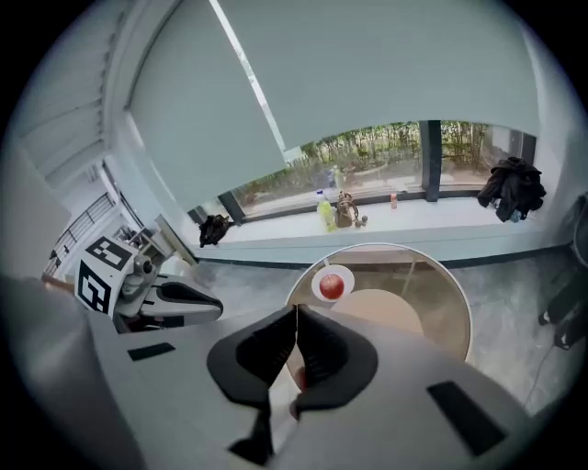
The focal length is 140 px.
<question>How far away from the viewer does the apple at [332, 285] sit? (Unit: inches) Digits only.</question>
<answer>16.5</answer>
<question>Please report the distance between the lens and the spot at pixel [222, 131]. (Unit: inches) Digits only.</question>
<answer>30.2</answer>
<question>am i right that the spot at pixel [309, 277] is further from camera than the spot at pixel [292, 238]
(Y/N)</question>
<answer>N</answer>
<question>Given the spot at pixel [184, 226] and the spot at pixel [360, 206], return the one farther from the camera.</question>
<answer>spot at pixel [184, 226]</answer>
